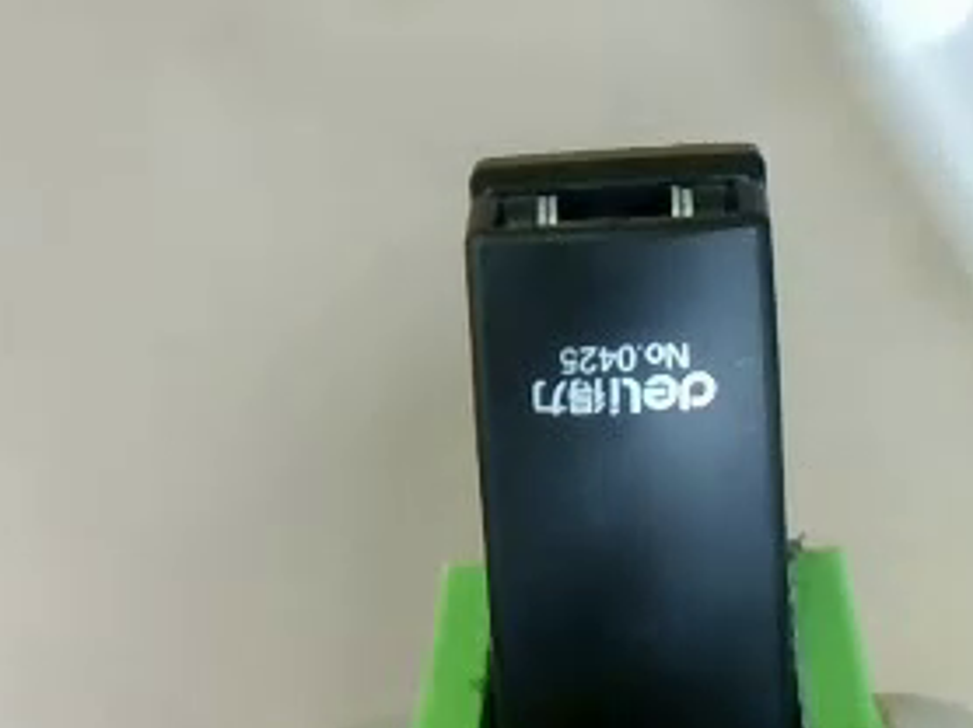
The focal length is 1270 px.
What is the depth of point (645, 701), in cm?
11.9
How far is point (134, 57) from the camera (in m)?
0.383
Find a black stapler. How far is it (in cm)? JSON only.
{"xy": [624, 561], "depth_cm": 12.0}
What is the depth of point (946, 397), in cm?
38.0
